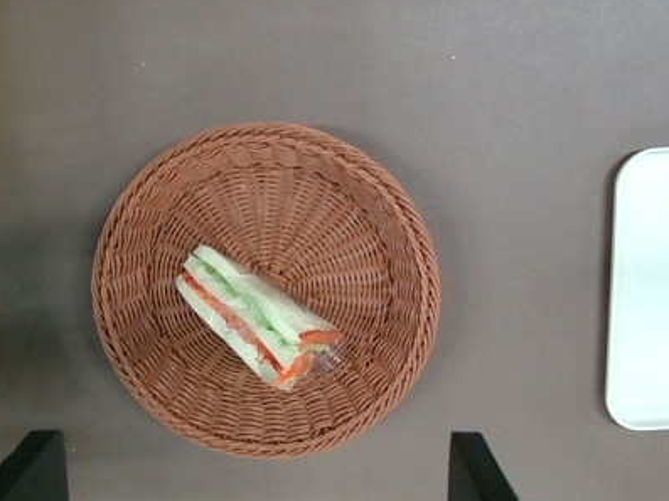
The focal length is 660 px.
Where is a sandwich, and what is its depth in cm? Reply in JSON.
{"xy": [278, 336], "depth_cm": 49.2}
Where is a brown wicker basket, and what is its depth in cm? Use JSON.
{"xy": [285, 198], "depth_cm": 57.1}
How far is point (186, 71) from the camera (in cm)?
56.6
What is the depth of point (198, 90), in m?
0.569
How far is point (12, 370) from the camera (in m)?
0.627
